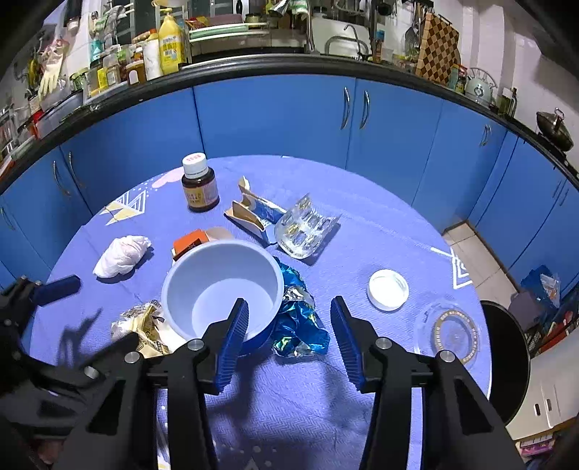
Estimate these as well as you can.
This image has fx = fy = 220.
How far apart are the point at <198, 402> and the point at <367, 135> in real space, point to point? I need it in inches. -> 25.4
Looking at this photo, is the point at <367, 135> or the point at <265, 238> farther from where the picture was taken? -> point at <367, 135>
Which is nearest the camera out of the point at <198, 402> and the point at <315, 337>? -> point at <198, 402>
